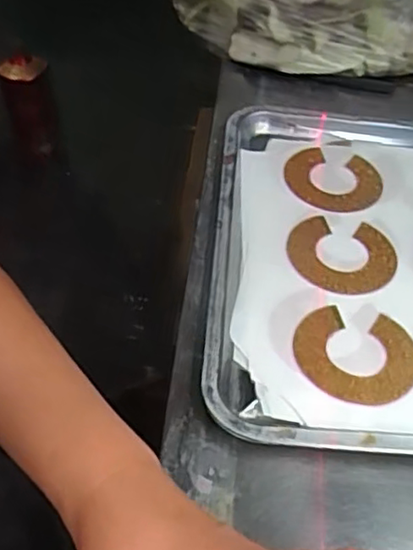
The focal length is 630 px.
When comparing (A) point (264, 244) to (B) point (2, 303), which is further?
(A) point (264, 244)

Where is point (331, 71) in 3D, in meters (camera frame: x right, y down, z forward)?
(0.129, -0.205, 0.646)

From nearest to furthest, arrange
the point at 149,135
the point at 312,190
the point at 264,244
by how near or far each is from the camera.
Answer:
1. the point at 264,244
2. the point at 312,190
3. the point at 149,135

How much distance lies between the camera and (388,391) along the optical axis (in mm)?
390

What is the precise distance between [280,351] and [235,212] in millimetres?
137

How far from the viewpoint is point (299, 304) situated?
0.439 metres

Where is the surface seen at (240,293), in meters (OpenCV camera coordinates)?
(0.026, 0.014, 0.448)

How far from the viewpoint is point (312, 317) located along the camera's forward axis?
1.427ft

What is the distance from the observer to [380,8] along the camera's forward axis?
2.064ft

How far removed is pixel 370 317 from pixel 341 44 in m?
0.329

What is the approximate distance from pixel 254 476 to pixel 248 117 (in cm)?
34.3

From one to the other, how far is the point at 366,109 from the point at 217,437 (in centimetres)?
43.8

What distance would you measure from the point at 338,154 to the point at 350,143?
0.025 metres

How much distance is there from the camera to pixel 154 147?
146.3cm

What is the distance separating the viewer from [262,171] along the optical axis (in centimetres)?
55.2

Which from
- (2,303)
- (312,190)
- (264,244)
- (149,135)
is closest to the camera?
(2,303)

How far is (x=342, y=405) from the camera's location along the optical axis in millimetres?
382

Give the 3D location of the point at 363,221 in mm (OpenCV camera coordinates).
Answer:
(129, -42, 507)

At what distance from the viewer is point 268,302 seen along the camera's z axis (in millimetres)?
438

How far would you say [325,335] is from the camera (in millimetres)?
425

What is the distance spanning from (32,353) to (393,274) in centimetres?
27.5

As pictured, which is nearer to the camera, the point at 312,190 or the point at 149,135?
the point at 312,190
